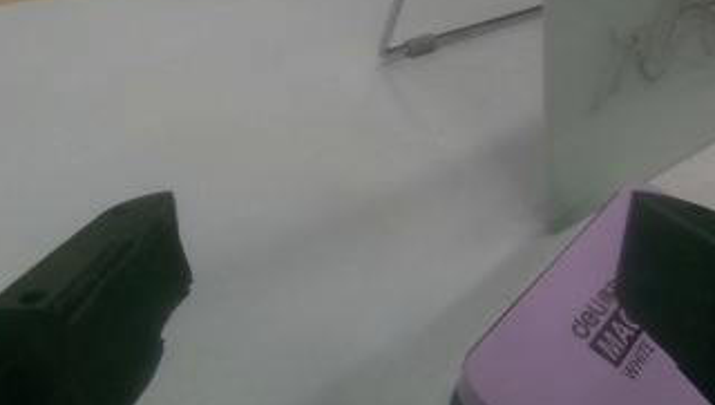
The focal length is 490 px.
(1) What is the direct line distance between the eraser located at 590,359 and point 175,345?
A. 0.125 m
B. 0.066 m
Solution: A
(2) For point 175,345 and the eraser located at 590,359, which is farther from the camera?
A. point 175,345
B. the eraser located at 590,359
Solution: A
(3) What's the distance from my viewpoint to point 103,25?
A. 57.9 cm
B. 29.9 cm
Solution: B
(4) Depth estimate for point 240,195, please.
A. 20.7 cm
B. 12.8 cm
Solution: A
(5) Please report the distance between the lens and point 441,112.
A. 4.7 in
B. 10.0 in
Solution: B
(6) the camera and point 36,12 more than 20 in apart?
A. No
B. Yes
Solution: A
